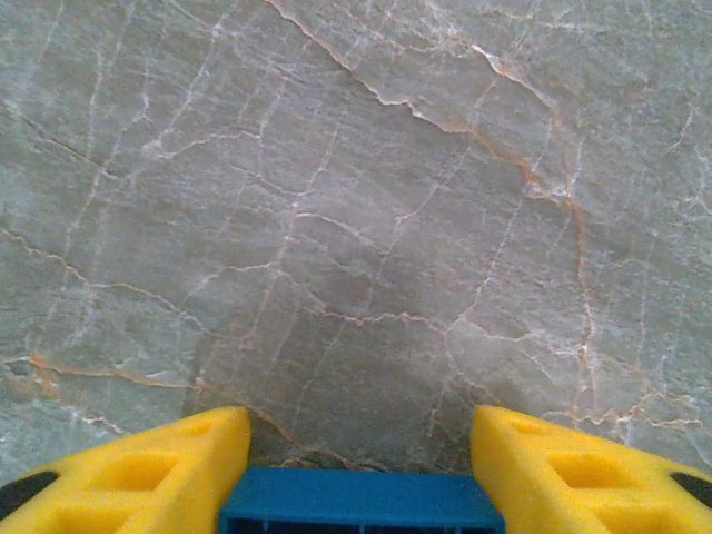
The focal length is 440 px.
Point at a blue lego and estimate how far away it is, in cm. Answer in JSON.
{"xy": [273, 500], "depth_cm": 7.7}
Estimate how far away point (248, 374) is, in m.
0.10
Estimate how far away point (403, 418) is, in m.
0.10
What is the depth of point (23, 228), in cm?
9.8
